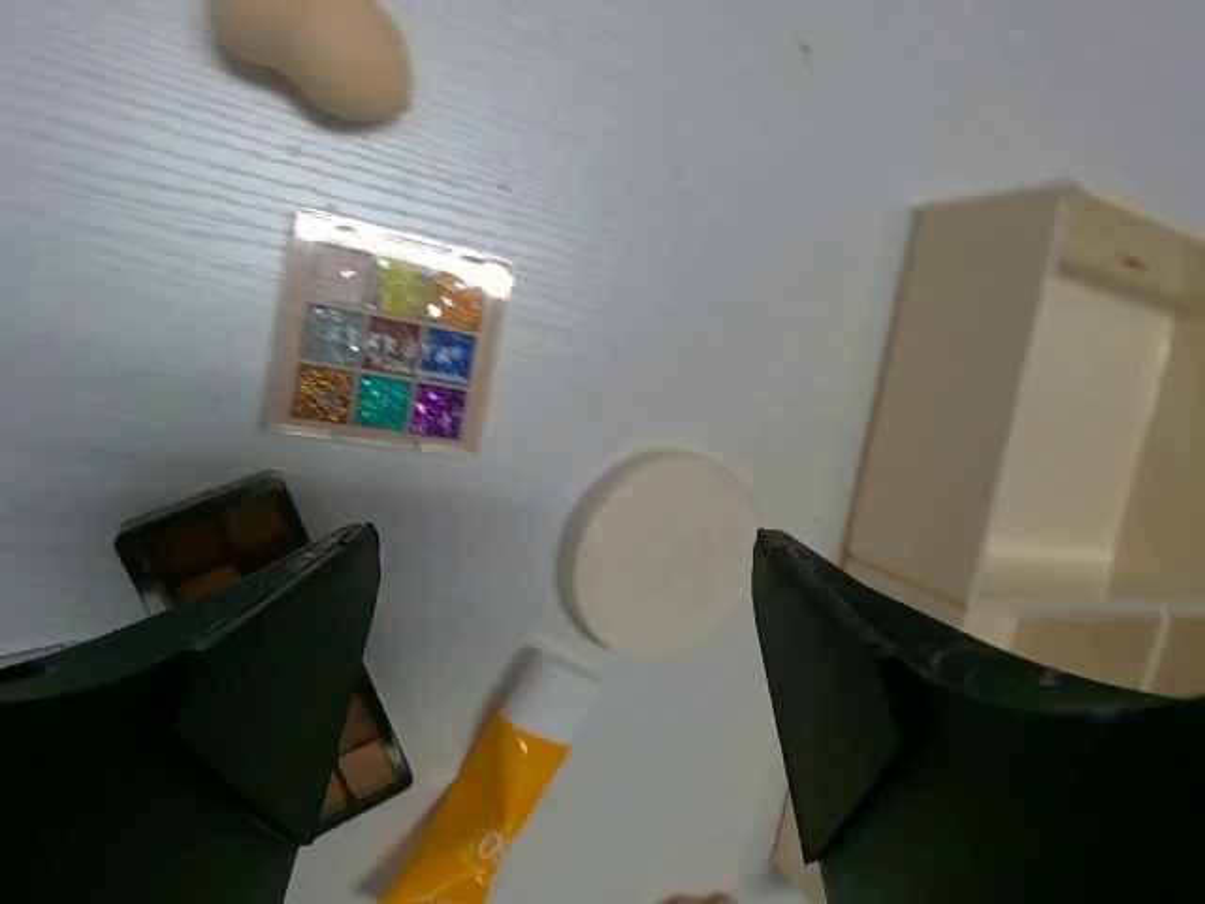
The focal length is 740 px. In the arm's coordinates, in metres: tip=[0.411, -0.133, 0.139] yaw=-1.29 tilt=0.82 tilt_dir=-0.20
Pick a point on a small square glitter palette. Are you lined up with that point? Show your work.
Small square glitter palette: pixel (390, 315)
Where the gripper would land if lowered vertically: (418, 451)
Gap right in the picture ≈ -0.008 m
Gap up in the picture ≈ 0.047 m
Picture right, in the arm's axes = (cos(yaw), sin(yaw)) = (cos(-1.29), sin(-1.29)) = (0.277, -0.961)
Picture up, in the arm's axes = (-sin(yaw), cos(yaw)) = (0.961, 0.277)
Move = gap right * picture right + gap up * picture up = -0.008 * (0.277, -0.961) + 0.047 * (0.961, 0.277) = (0.043, 0.021) m
New position = tip + move = (0.411, -0.133) + (0.043, 0.021) = (0.454, -0.112) m
Length of the move = sqrt(0.043^2 + 0.021^2) = 0.048 m
Lined up (within 0.02 m)? 0.048 >= 0.02, so no
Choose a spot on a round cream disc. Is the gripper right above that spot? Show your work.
Round cream disc: pixel (659, 537)
Where the gripper would land if lowered vertically: (418, 451)
Gap right in the picture ≈ 0.095 m
Gap up in the picture ≈ -0.042 m
Picture right, in the arm's axes = (cos(yaw), sin(yaw)) = (cos(-1.29), sin(-1.29)) = (0.277, -0.961)
Picture up, in the arm's axes = (-sin(yaw), cos(yaw)) = (0.961, 0.277)
Move = gap right * picture right + gap up * picture up = 0.095 * (0.277, -0.961) + (-0.042) * (0.961, 0.277) = (-0.014, -0.103) m
New position = tip + move = (0.411, -0.133) + (-0.014, -0.103) = (0.397, -0.236) m
Length of the move = sqrt((-0.014)^2 + (-0.103)^2) = 0.104 m
Lined up (within 0.02 m)? 0.104 >= 0.02, so no
